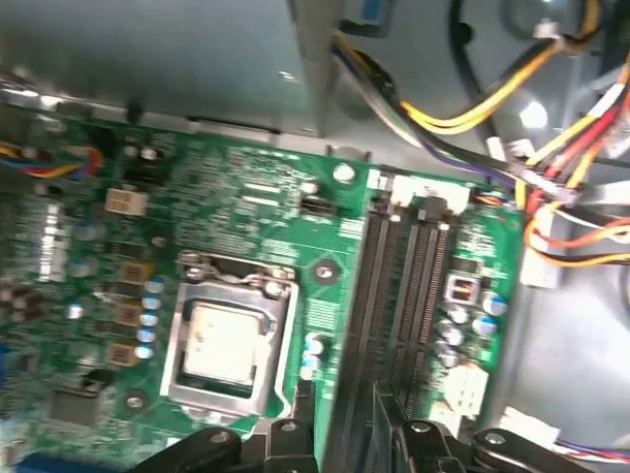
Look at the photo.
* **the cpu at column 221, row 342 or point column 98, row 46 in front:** point column 98, row 46
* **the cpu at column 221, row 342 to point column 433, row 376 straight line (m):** 0.094
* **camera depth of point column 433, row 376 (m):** 0.178
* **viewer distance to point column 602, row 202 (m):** 0.144
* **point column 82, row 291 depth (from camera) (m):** 0.187
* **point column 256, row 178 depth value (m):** 0.181
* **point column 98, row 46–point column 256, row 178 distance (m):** 0.080
